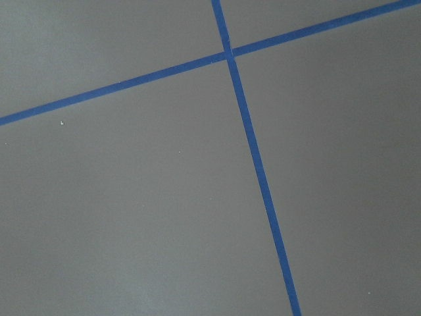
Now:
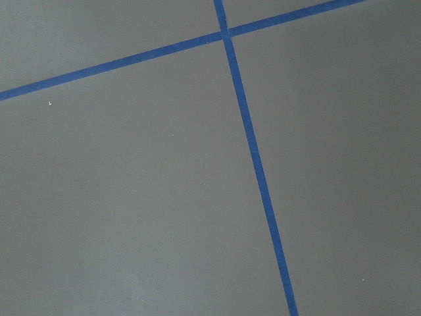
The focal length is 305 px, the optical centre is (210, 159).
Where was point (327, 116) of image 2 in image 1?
[330, 132]
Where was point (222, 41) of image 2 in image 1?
[225, 61]
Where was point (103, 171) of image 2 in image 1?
[113, 187]
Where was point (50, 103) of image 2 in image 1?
[62, 123]
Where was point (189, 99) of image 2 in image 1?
[194, 117]
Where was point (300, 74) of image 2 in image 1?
[303, 91]
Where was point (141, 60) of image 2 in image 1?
[147, 81]
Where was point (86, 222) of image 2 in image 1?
[97, 236]
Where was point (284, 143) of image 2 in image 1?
[288, 159]
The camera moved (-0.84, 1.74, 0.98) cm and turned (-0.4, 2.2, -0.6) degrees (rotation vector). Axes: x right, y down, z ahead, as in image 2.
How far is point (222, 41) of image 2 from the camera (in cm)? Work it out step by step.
Same point in image 1: (225, 61)
Lens distortion: small
Without the rotation = (225, 61) rotated by (0.4, -2.2, 0.6) degrees = (214, 59)
Parallax in y = 59 - 41 = 18 px
Pixels from centre = 59 - 159 = -100 px
Depth = (focal length * move down - pixels from centre * move ahead) / parallax = (305 * 1.74 - (-100) * 0.98) / 18 = (530.7 - (-98)) / 18 = 628.7 / 18 = 34.9 cm
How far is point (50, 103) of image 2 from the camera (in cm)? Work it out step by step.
Same point in image 1: (62, 123)
Lens distortion: small
Without the rotation = (62, 123) rotated by (0.4, -2.2, 0.6) degrees = (48, 118)
Parallax in y = 118 - 103 = 15 px
Pixels from centre = 118 - 159 = -41 px
Depth = (focal length * move down - pixels from centre * move ahead) / parallax = (305 * 1.74 - (-41) * 0.98) / 15 = (530.7 - (-40.18)) / 15 = 570.88 / 15 = 38.1 cm
